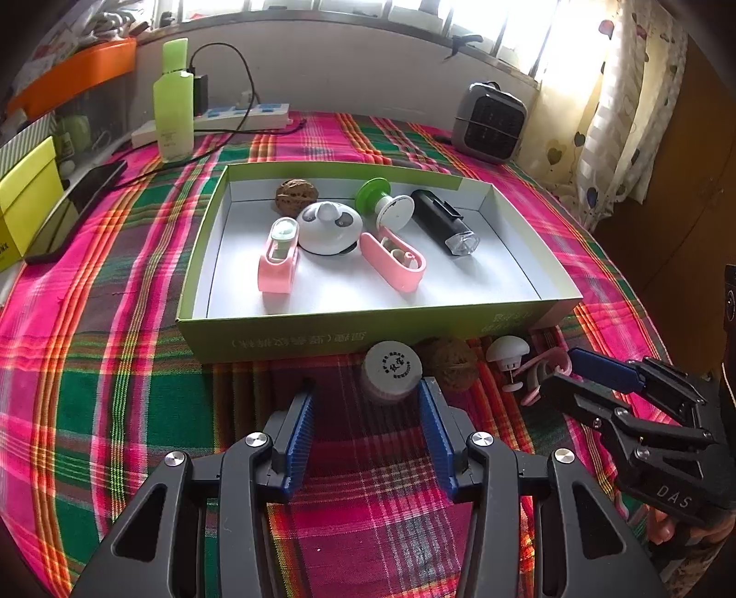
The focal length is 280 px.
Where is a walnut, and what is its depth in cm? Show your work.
Location: (454, 365)
Endpoints: (442, 337), (458, 393)
Size in pixels = √((458 - 442)² + (393 - 337)²) = 58 px
Physical size ≈ 2.8 cm
Depth = focal length · physical size / size in pixels = 280 · 2.8 / 58 = 13.5 cm
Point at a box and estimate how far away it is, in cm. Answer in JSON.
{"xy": [377, 330], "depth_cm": 12.6}
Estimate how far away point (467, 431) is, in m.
0.082
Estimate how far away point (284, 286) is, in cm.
14.4
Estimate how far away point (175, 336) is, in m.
0.125
